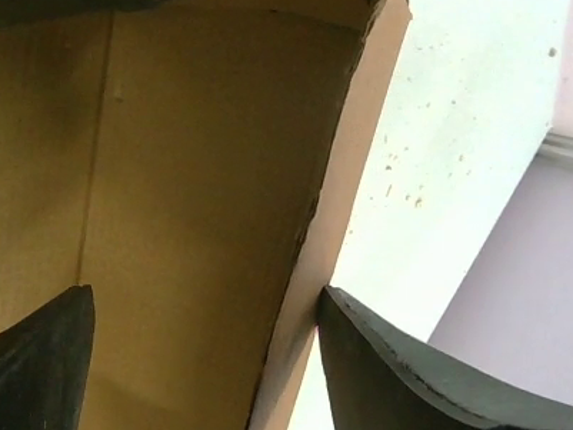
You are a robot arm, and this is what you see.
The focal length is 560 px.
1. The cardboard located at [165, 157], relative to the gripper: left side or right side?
left
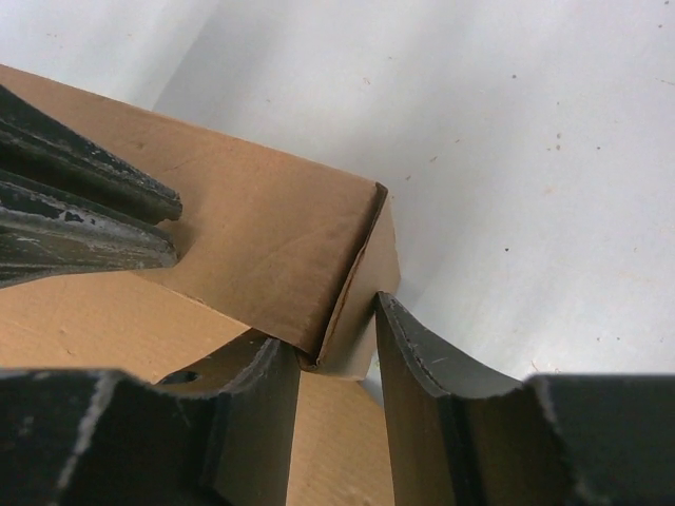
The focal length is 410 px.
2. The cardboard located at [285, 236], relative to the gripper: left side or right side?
left
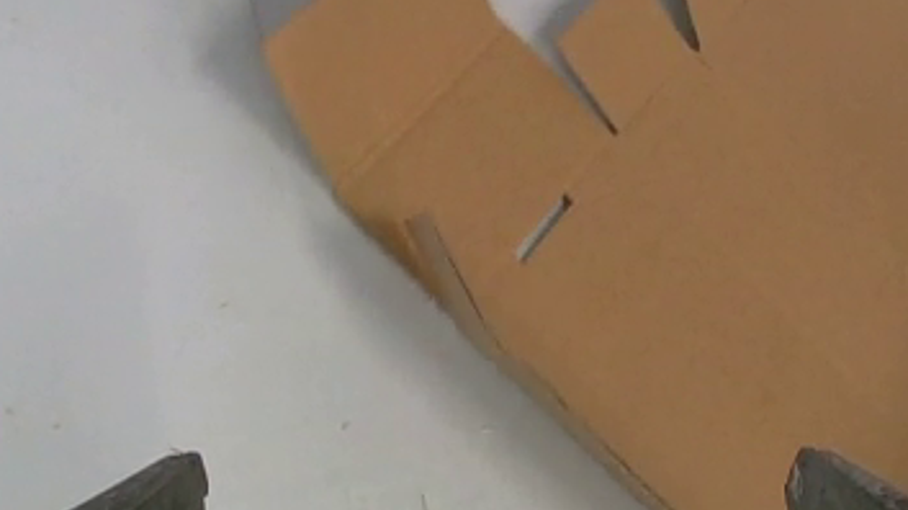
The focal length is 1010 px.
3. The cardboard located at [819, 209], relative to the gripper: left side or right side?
right
